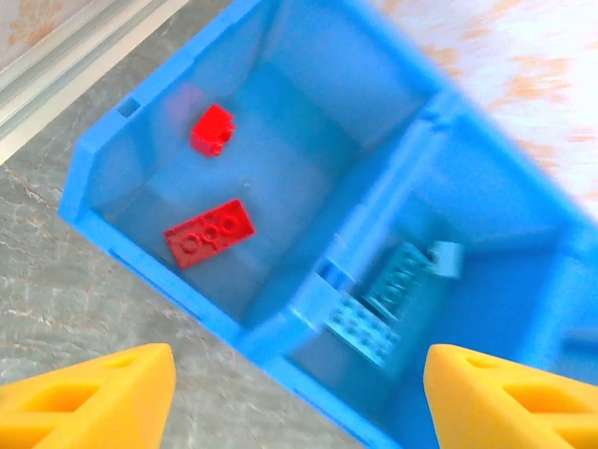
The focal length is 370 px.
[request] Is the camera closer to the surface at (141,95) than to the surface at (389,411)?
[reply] Yes.
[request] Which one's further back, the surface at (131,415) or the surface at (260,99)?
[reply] surface at (260,99)
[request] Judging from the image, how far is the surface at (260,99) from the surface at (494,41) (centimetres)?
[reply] 21.2
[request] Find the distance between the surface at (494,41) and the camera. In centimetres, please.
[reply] 31.7
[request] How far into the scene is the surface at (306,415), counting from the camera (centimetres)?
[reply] 30.6
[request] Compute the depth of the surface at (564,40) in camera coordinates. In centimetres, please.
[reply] 28.7
